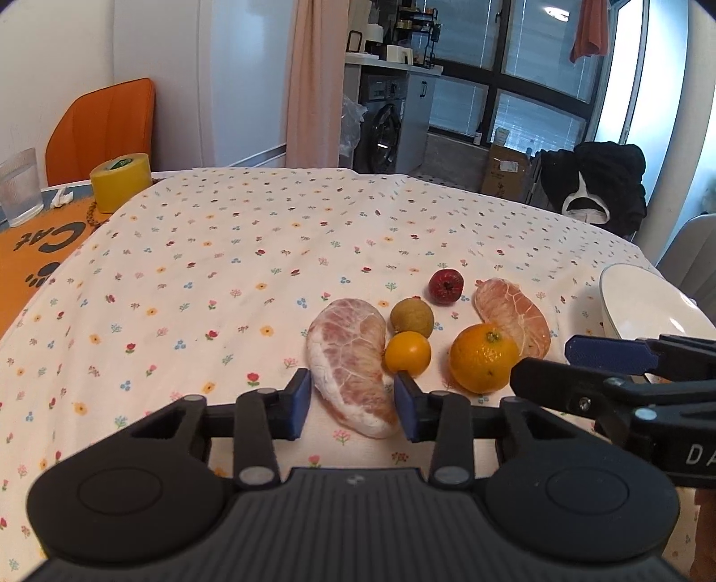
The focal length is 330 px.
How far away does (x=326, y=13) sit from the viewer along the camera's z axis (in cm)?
77.8

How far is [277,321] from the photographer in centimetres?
19.6

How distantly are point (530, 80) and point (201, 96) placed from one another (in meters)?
2.365

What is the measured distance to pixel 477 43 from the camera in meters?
1.876

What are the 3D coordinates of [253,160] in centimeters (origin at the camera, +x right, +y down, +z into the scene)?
(-30.7, -42.4, 92.0)

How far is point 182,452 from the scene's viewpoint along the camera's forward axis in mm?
62

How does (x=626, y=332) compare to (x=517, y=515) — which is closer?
(x=517, y=515)

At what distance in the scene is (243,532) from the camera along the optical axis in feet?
0.141

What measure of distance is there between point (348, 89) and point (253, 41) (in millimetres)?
662

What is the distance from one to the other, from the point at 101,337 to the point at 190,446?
15.1cm

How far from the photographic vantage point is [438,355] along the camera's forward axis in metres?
0.193

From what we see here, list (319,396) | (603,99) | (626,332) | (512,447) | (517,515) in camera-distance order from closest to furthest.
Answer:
(517,515)
(512,447)
(319,396)
(626,332)
(603,99)

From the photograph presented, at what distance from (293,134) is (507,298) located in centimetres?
101.1

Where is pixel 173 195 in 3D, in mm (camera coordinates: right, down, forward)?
(-203, -117, 321)

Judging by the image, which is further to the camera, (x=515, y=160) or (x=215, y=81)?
(x=515, y=160)

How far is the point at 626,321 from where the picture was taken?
21.6 cm

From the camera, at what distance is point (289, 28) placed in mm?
752

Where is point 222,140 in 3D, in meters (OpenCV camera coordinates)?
(-0.354, -0.425, 0.766)

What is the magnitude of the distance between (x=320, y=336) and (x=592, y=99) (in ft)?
9.043

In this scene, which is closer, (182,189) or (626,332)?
(626,332)

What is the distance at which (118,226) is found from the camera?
240 millimetres

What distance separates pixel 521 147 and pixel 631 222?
1739 millimetres

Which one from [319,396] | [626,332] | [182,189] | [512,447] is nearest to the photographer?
[512,447]
